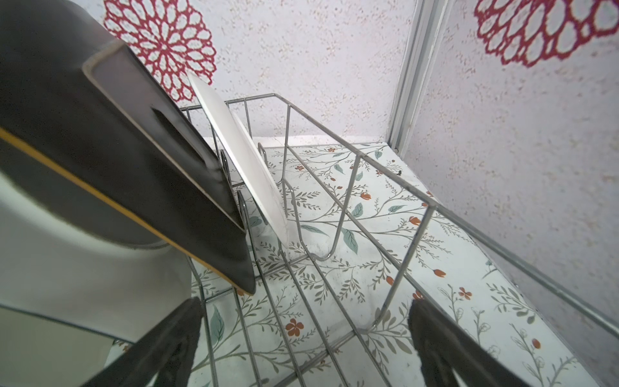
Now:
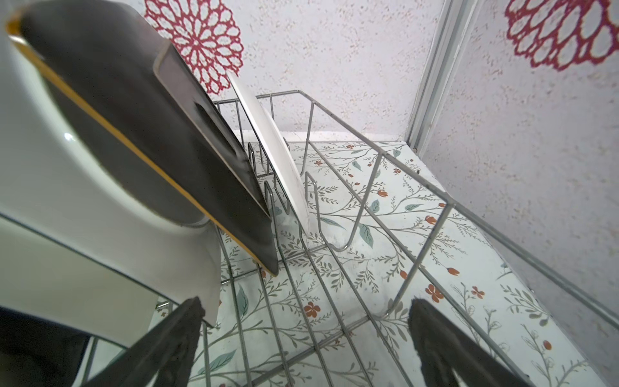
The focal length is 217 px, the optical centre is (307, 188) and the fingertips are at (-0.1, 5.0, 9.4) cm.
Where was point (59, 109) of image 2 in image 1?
out of view
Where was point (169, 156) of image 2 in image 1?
[101, 169]
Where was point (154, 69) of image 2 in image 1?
[84, 69]
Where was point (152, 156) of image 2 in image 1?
[76, 170]
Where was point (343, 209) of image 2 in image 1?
[326, 215]
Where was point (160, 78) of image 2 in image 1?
[94, 80]
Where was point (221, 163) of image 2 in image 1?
[179, 173]
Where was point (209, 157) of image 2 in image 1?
[161, 168]
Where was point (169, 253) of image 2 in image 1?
[118, 283]
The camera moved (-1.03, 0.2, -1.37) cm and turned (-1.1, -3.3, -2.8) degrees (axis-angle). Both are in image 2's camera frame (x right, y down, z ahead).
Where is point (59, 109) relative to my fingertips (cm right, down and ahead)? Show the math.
Match in image 1: out of view, so can't triangulate
Estimated depth ≈ 9.9 cm
Right of the camera ≈ -11.3 cm
Down from the camera ≈ -3.4 cm
Offset = (right, down, depth) − fingertips = (-11.3, -3.4, 9.9) − (-0.1, 5.0, 9.4) = (-11.2, -8.4, 0.5) cm
If I closed now, would that point be between the fingertips? no
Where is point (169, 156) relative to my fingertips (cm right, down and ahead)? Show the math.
Match in image 1: (101, 169)
Lens distortion: small
Corrected for the turn = (101, 169) rotated by (1.1, 3.3, 2.8) degrees = (124, 157)
Parallax in x = 124 − 169 = -45 px
Pixels from centre = 124 − 307 = -183 px
Depth = (focal length × move right − pixels from centre × move ahead) ÷ parallax = (217 × (-1.03) − (-183) × (-1.37)) ÷ (-45) = (-223.51 − 250.71) ÷ (-45) = -474.22 ÷ (-45) = 10.5 cm
Right of the camera ≈ -6.7 cm
Down from the camera ≈ -1.4 cm
Offset = (right, down, depth) − fingertips = (-6.7, -1.4, 10.5) − (-0.1, 5.0, 9.4) = (-6.6, -6.4, 1.1) cm
If I closed now, would that point be between the fingertips? no
